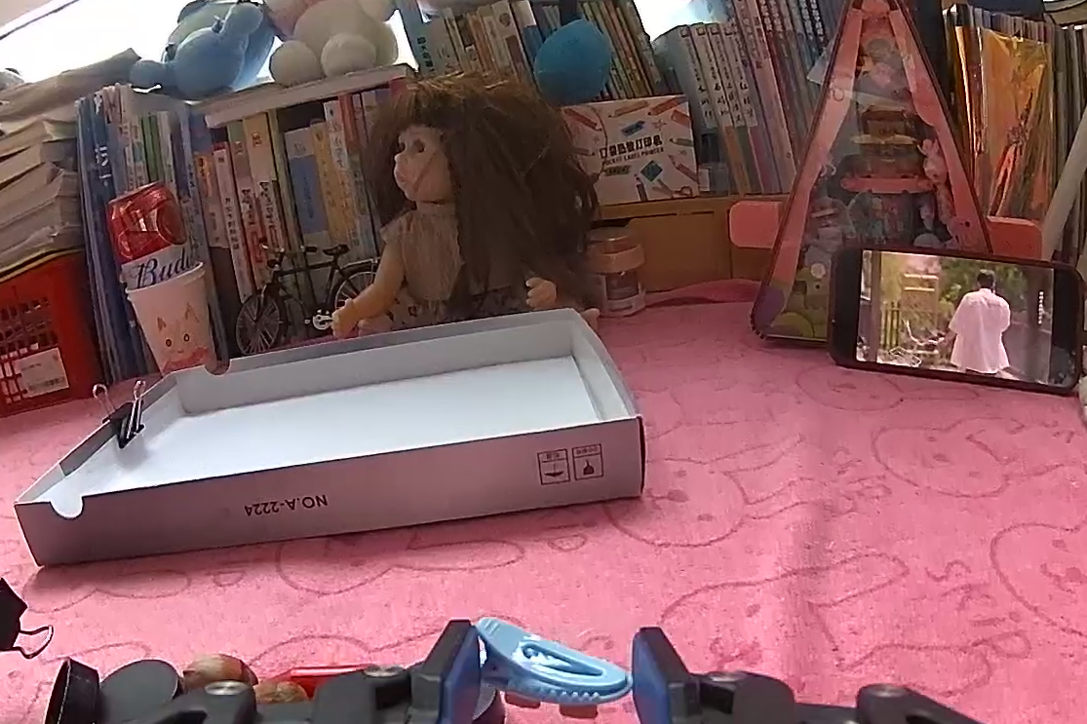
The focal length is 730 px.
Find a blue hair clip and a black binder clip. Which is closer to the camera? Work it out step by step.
Blue hair clip: at (538, 669), depth ≈ 12.5 cm
Black binder clip: at (126, 419), depth ≈ 39.5 cm
Compare the depths: 12.5 < 39.5
Closer to the camera: blue hair clip
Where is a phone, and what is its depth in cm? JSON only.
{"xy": [960, 318], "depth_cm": 38.4}
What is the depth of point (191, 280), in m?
0.565
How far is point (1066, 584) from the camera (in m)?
0.206
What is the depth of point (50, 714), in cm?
17.6
